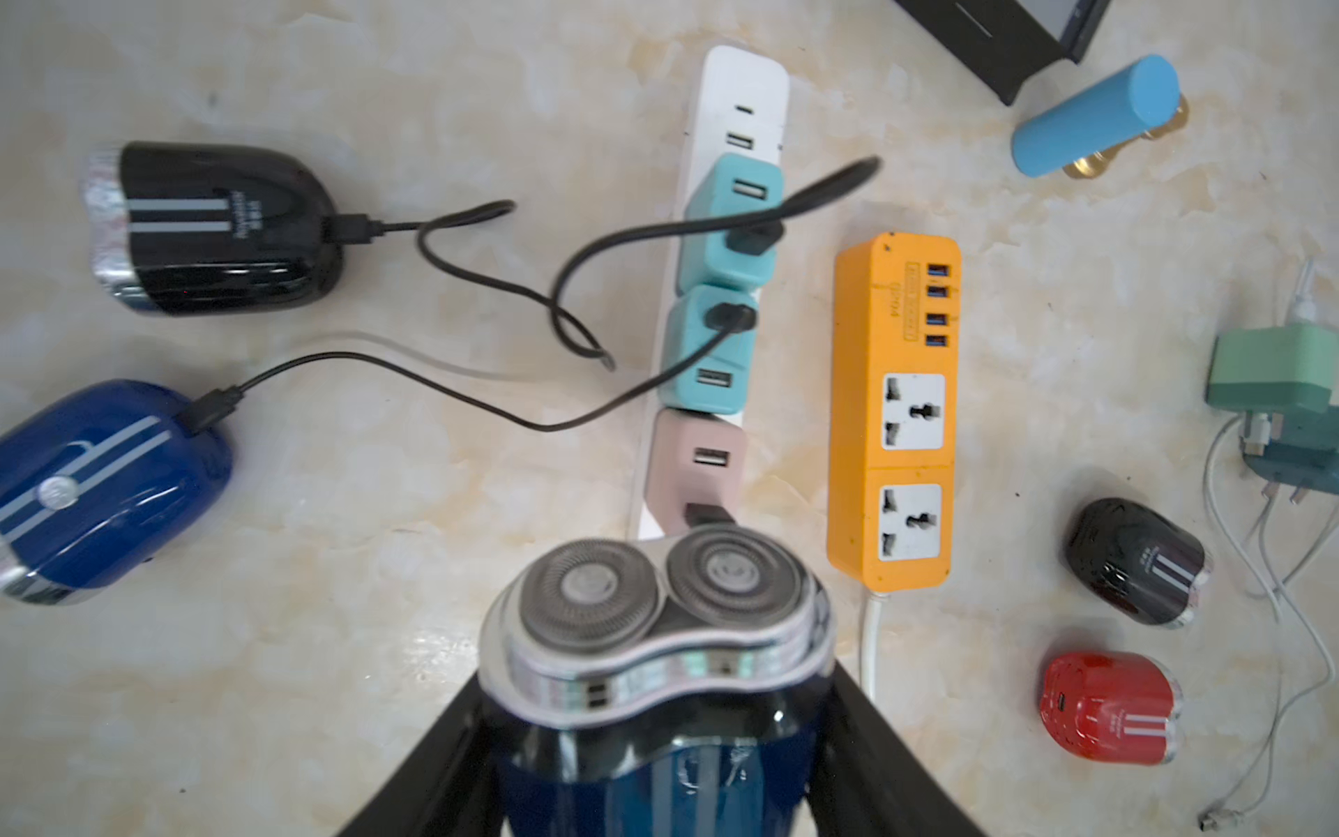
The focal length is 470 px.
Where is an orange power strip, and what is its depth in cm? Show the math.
Location: (899, 274)
Edge pixels: (888, 590), (899, 233)
Size in the image = sqrt((899 - 888)^2 + (590 - 233)^2) = 357 px
Real size ≈ 15.6 cm
Distance from the camera = focal length * real size / size in the image = 470 * 15.6 / 357 = 20.5 cm
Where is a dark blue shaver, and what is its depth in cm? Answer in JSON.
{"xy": [109, 480], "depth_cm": 15.7}
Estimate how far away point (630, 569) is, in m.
0.073
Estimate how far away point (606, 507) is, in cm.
22.2
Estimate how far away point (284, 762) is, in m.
0.201
